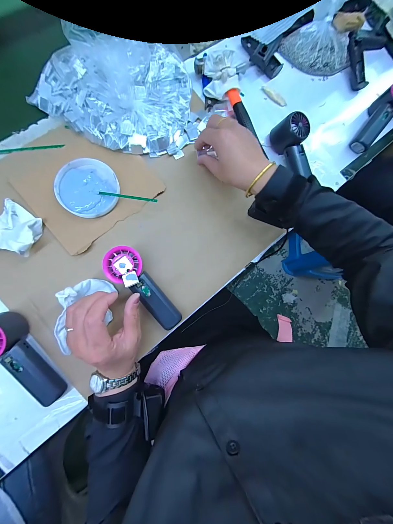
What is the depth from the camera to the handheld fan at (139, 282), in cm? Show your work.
Opposite edges: (107, 251), (179, 322)
Real size across the view ≈ 16.3 cm
Size in pixels = √((179 - 107)² + (322 - 251)²) = 101 px
Focal length ≈ 200 px
Depth = focal length × real size / size in pixels = 200 × 16.3 / 101 = 32.3 cm
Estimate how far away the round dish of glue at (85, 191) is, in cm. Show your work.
Opposite edges: (53, 188), (120, 188)
Real size across the view ≈ 11.6 cm
Size in pixels = 120 - 53 = 67 px
Depth = focal length × real size / size in pixels = 200 × 11.6 / 67 = 34.6 cm
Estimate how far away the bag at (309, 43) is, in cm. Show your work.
Opposite edges: (278, 50), (347, 50)
Real size across the view ≈ 15.6 cm
Size in pixels = 347 - 278 = 69 px
Depth = focal length × real size / size in pixels = 200 × 15.6 / 69 = 45.2 cm
